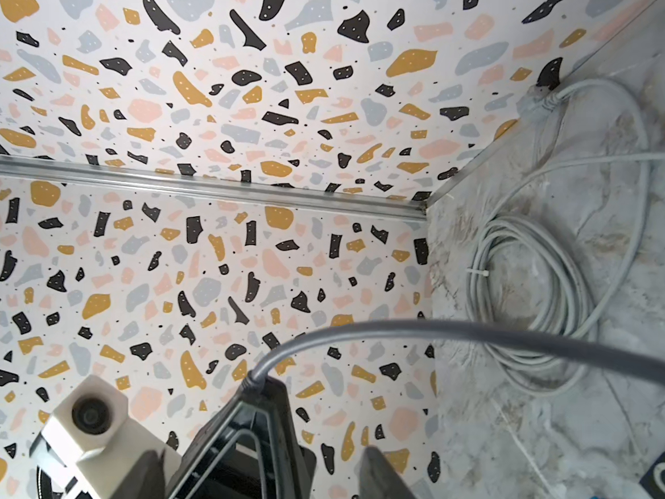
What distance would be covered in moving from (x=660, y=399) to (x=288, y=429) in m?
0.390

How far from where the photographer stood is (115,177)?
735 mm

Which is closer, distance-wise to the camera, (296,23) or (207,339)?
(296,23)

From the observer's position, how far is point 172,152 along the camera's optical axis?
0.691m

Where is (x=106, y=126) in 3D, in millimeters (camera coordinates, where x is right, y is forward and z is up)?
(-401, 614, 204)

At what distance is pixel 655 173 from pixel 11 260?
38.57 inches

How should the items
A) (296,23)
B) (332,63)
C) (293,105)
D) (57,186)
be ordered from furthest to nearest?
(57,186) > (293,105) > (332,63) > (296,23)

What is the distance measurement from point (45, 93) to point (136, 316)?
40.6cm

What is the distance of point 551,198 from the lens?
1.751ft

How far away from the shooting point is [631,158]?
1.383 feet

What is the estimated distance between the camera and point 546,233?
1.671 ft

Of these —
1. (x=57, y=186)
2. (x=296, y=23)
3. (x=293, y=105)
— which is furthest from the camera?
(x=57, y=186)

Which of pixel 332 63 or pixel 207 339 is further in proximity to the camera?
pixel 207 339

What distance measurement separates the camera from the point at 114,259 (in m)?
0.723

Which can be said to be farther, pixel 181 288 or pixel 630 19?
pixel 181 288

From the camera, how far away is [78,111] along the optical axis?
1.898 ft

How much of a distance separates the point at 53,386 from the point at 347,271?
0.626 metres

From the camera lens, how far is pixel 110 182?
735mm

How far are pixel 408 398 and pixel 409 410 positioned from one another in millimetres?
21

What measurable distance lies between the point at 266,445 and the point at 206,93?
0.531 metres

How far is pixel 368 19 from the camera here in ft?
1.516

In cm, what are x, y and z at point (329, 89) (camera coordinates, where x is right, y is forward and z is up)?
(-0.9, 56.2, 21.6)

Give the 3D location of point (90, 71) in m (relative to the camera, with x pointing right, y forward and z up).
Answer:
(-0.355, 0.505, 0.244)
